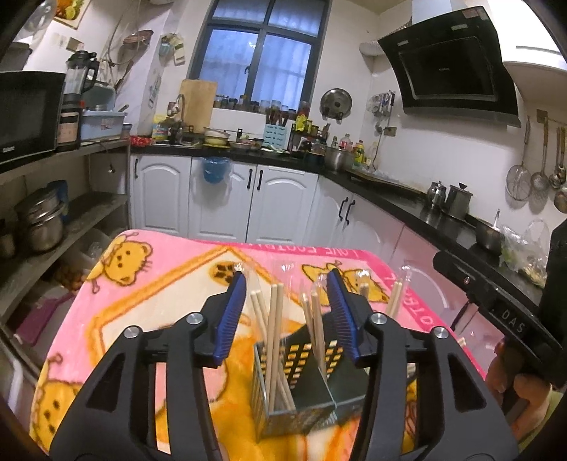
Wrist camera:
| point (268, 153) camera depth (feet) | 4.8 |
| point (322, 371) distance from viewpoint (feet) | 0.6 |
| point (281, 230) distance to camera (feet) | 5.0 |
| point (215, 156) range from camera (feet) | 4.0 |
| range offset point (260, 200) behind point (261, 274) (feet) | 3.0 |
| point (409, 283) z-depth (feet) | 2.0 |
